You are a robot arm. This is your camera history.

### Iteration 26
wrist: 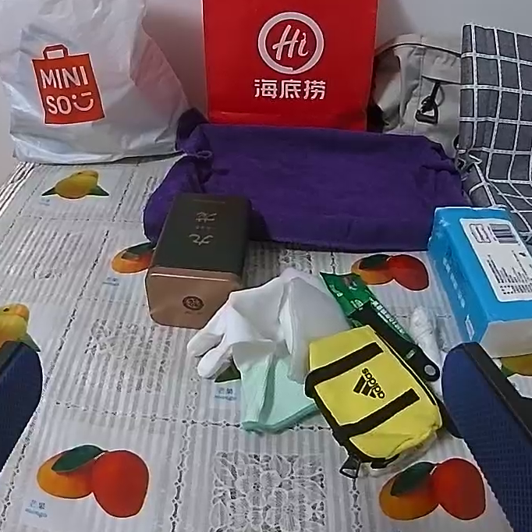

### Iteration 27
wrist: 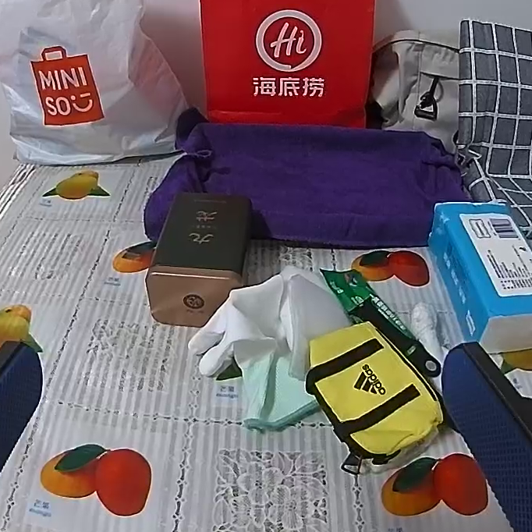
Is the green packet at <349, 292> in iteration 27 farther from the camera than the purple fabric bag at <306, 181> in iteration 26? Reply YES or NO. NO
